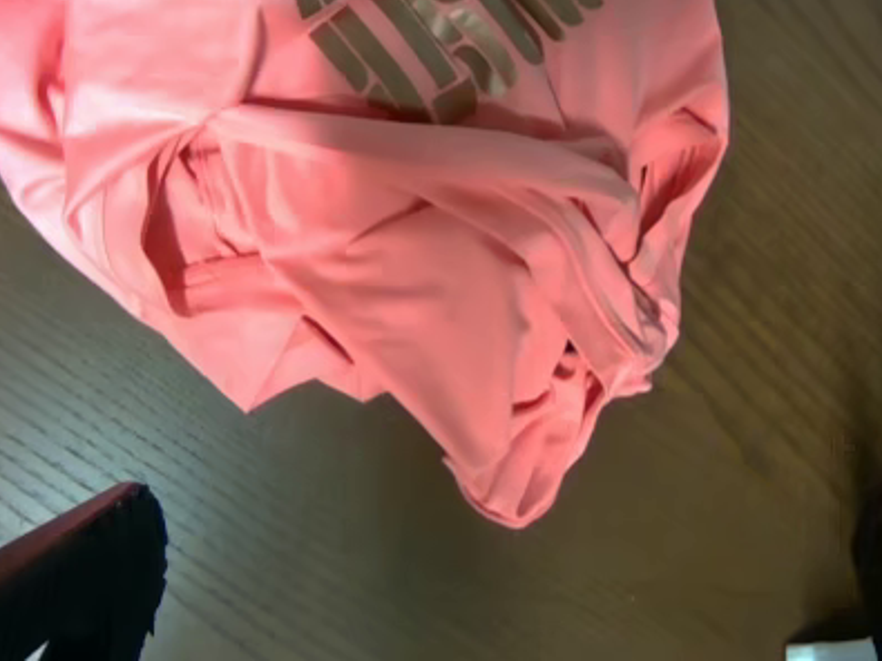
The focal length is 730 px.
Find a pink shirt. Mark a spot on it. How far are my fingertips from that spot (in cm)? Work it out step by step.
Where the fingertips would meet: at (487, 516), depth ≈ 9.5 cm
Pink shirt: at (342, 70), depth ≈ 26.2 cm
Ahead = object depth − fingertip depth = 26.2 − 9.5 = 16.7 cm
Right of the fingertips ≈ -5.4 cm
Down from the fingertips ≈ -10.2 cm
Total distance = √(ahead² + right² + down²) = √(16.7² + (-5.4)² + (-10.2)²) = 20.3 cm
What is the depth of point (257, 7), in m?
0.239
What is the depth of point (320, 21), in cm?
26.1
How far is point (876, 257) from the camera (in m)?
0.377
